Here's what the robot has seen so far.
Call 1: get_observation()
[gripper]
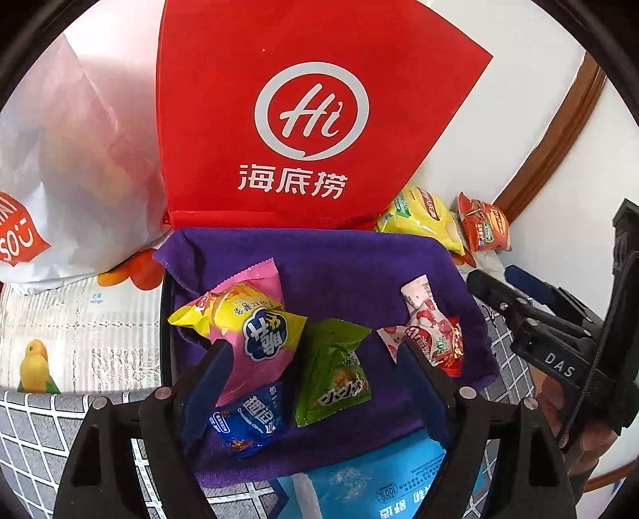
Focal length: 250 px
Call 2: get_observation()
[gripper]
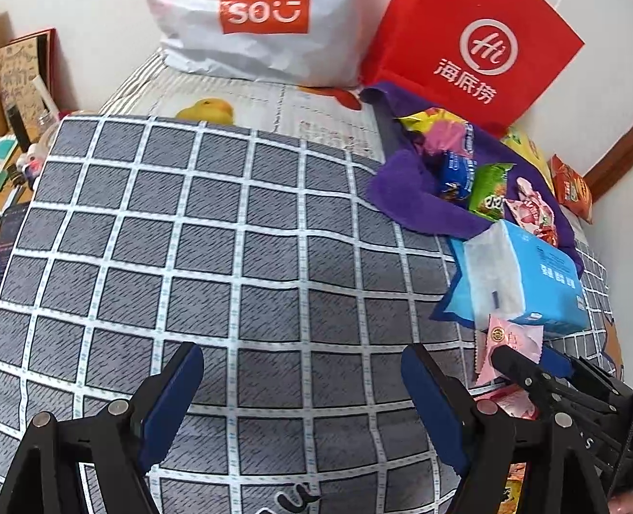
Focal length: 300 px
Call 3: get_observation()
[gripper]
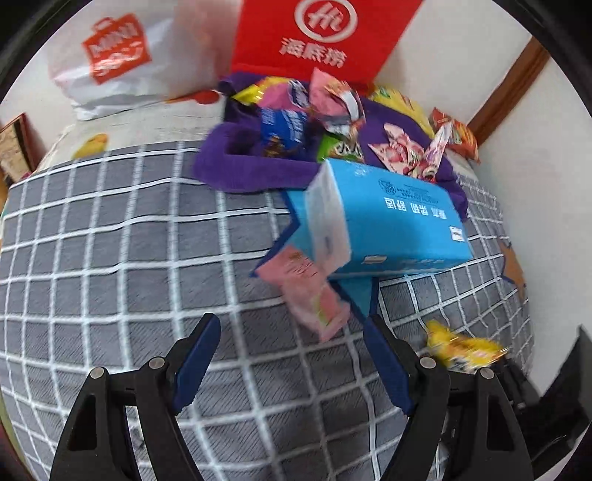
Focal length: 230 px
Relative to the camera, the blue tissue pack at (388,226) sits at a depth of 15 centimetres.
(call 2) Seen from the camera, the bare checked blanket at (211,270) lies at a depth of 17 centimetres.
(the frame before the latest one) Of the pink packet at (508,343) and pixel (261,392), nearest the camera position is pixel (261,392).
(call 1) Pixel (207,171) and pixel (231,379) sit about 15 centimetres from each other.
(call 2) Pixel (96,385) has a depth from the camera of 11 centimetres.
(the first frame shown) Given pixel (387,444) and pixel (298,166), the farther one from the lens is pixel (298,166).
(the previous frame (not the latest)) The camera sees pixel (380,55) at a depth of 31 centimetres.
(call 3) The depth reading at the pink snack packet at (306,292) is 14 centimetres.
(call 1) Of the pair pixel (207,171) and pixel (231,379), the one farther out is pixel (207,171).
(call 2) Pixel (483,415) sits 7 centimetres from the camera.
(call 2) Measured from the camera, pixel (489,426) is 6 centimetres away.
